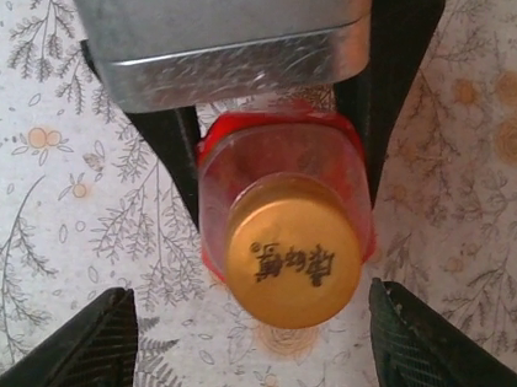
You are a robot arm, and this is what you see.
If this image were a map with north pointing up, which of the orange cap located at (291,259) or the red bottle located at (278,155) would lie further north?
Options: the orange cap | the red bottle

the red bottle

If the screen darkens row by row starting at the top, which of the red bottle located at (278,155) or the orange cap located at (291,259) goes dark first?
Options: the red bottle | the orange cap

the red bottle

